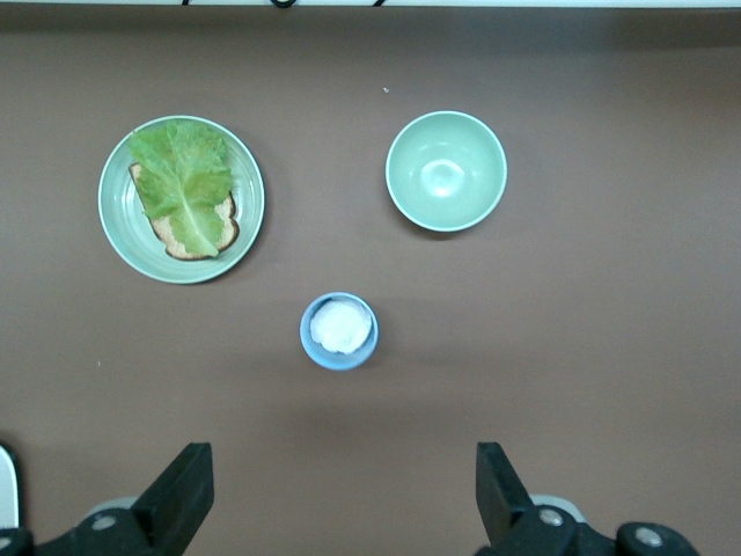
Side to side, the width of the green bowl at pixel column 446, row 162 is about 13.6 cm.
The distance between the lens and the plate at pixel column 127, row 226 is 54.5 cm.
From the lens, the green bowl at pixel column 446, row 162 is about 54.4 cm away.
